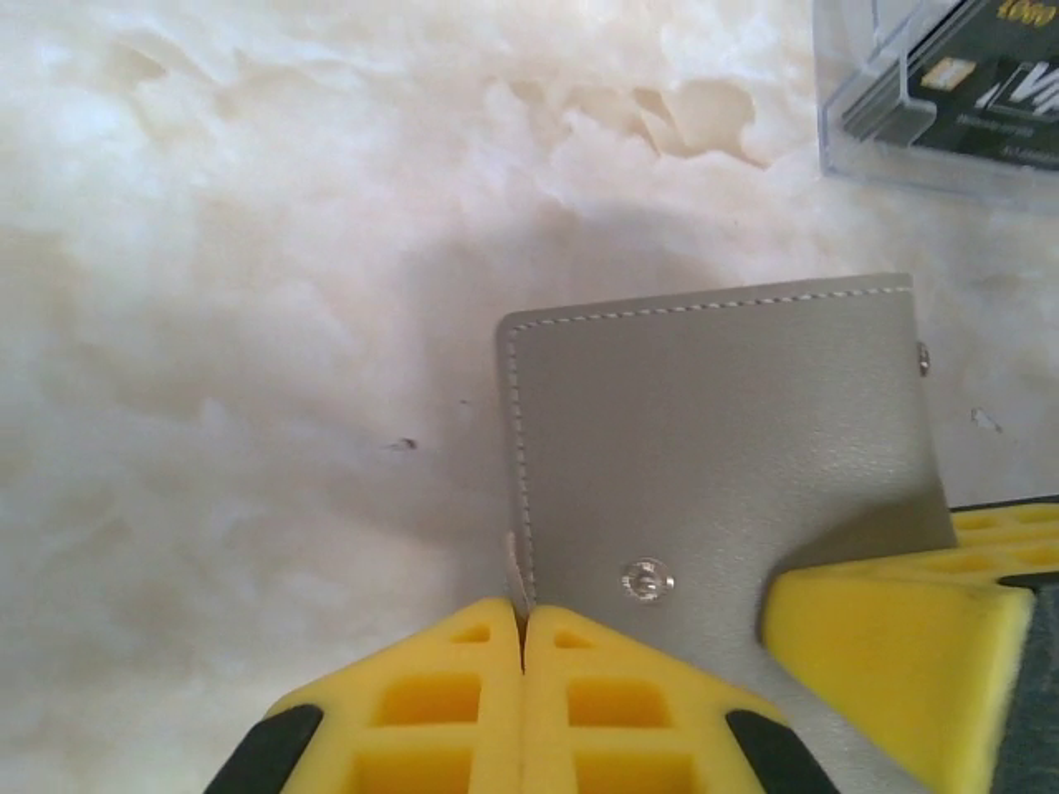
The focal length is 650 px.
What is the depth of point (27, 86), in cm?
14.6
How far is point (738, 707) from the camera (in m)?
0.06
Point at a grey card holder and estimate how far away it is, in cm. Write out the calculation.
Location: (733, 437)
Endpoints: (512, 557), (950, 530)
Apparent size = √((950 − 512)² + (557 − 530)²) = 439 px
True size ≈ 8.1 cm
Distance from the camera = focal length × true size ÷ apparent size = 650 × 8.1 ÷ 439 = 12.0 cm
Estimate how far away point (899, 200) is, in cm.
20.5
